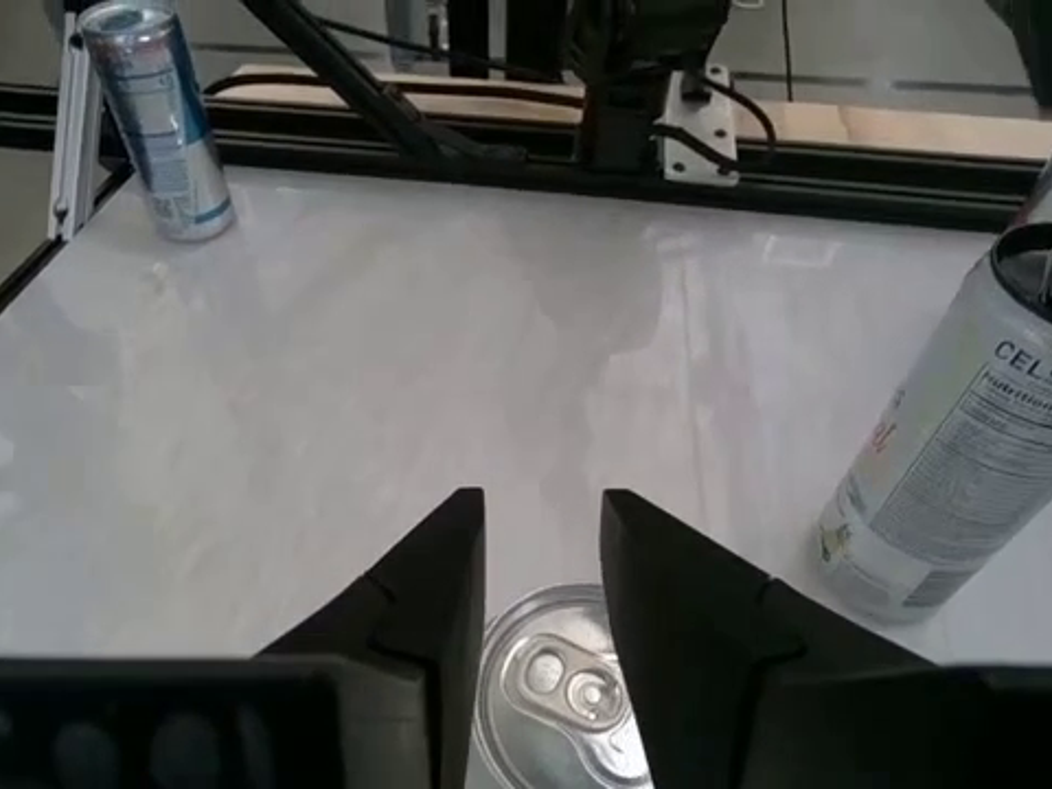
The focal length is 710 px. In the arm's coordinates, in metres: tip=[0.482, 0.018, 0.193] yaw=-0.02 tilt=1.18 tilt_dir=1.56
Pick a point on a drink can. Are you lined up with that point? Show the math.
Drink can: at (553, 715)
Where the gripper would land, going straight down: (529, 700)
Error right in the image ≈ 0.005 m
Error up in the image ≈ -0.003 m
Image right, in the arm's axes = (cos(yaw), sin(yaw)) = (cos(-0.02), sin(-0.02)) = (1.000, -0.020)
Image up, in the arm's axes = (-sin(yaw), cos(yaw)) = (0.020, 1.000)
Move = error right × image right + error up × image up = 0.005 × (1.000, -0.020) + (-0.003) × (0.020, 1.000) = (0.005, -0.003) m
New position = tip + move = (0.482, 0.018) + (0.005, -0.003) = (0.487, 0.015) m
Length of the move = √(0.005² + (-0.003)²) = 0.006 m
Lined up (within 0.02 m)? 0.006 < 0.02, so yes
